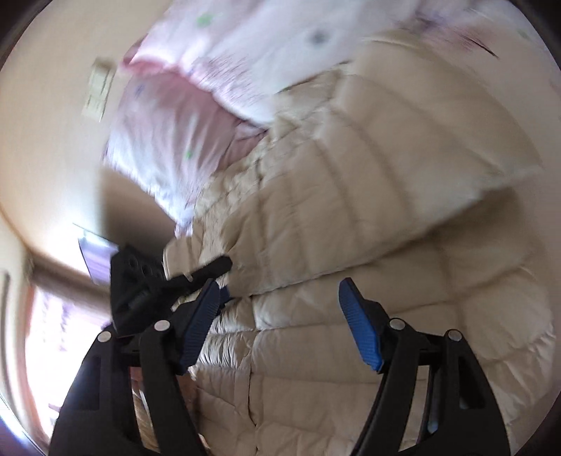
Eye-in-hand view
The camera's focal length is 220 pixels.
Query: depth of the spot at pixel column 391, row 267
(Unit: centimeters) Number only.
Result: 12.2
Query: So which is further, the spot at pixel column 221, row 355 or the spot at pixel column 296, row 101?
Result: spot at pixel column 296, row 101
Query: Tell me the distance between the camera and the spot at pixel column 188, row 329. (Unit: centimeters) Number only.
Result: 7.3
